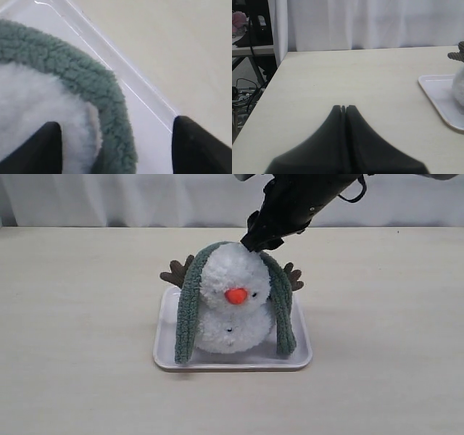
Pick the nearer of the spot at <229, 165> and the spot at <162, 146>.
the spot at <229, 165>
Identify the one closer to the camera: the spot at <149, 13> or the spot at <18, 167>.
the spot at <18, 167>
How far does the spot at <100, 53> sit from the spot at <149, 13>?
approximately 0.071 m
